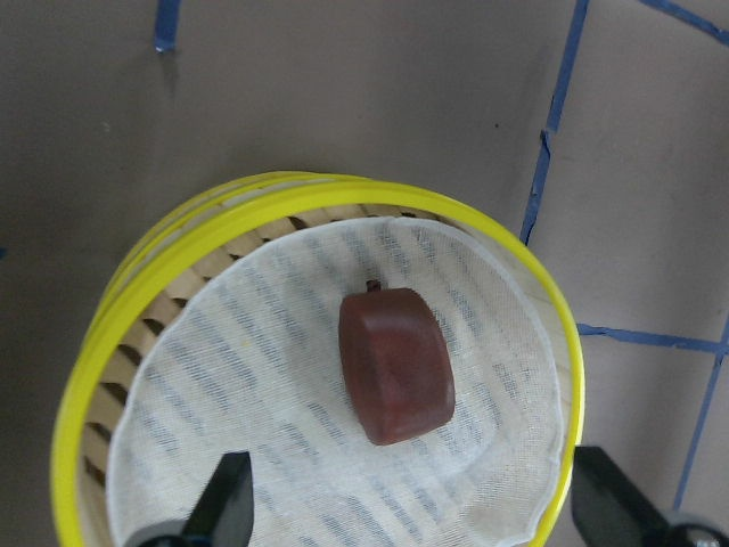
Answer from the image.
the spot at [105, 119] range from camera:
25.7 centimeters
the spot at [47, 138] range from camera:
25.0 centimeters
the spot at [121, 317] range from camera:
16.5 centimeters
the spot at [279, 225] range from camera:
19.5 centimeters
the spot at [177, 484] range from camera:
21.5 centimeters
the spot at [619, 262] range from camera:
40.0 centimeters
